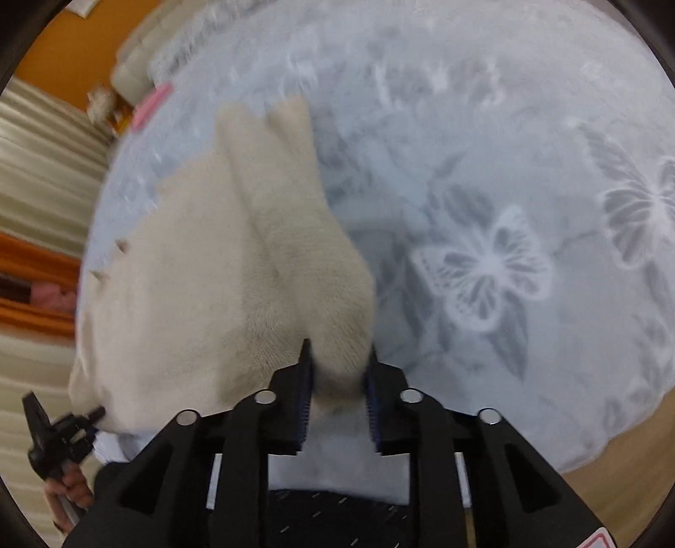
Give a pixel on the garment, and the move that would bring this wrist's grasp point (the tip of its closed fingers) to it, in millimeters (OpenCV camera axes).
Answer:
[190,286], offset (-122, -34, 59)

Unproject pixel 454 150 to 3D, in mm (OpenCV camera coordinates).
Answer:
(72, -83, 137)

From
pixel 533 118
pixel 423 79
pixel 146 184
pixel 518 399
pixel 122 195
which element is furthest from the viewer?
pixel 122 195

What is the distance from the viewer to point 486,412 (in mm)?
65

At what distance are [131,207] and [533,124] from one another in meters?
0.60

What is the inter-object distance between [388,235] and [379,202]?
0.075 ft

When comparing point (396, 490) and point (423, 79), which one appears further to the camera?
point (423, 79)

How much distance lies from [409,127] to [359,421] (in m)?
0.19

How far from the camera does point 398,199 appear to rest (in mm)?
146

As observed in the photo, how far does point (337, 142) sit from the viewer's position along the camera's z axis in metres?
0.18

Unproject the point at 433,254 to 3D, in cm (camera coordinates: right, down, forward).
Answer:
(4.9, -1.5, 13.1)

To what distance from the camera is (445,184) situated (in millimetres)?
136

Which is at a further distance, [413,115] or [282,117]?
[282,117]

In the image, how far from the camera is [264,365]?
146 millimetres

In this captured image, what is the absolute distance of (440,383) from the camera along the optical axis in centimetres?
11.4

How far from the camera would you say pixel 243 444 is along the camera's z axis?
56 millimetres

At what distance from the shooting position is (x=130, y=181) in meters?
0.44

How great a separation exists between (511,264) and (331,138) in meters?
0.15

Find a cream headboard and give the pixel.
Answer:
(139, 63)
